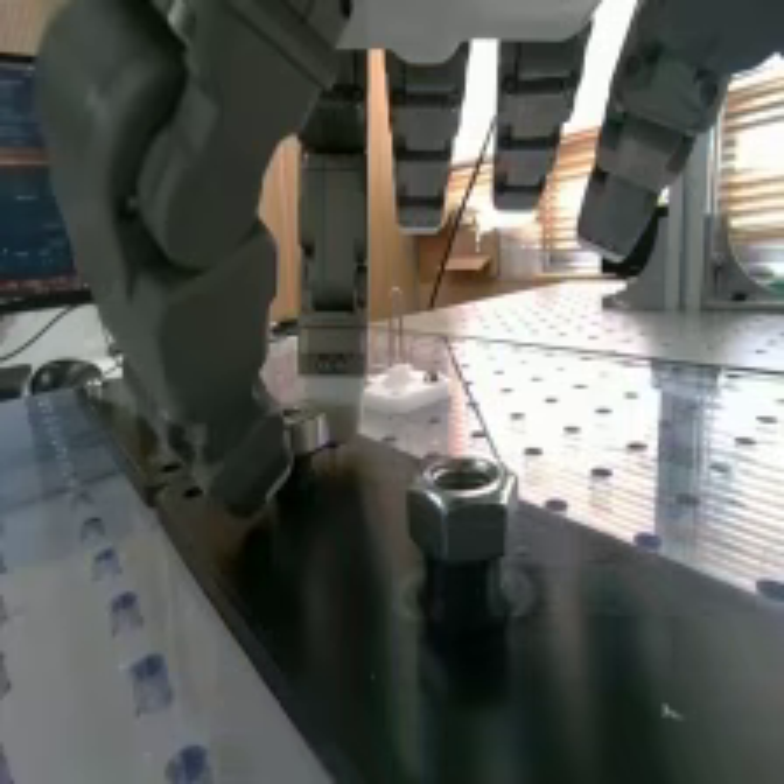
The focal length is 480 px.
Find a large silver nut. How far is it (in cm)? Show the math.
Location: (460, 509)
Endpoints: (411, 511), (509, 511)
Apparent size = 509 - 411 = 98 px
Physical size: about 1.8 cm
Depth = focal length * physical size / apparent size = 480 * 1.8 / 98 = 8.8 cm
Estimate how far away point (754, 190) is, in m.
1.824
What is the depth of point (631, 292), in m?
0.442
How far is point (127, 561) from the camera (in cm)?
12.7
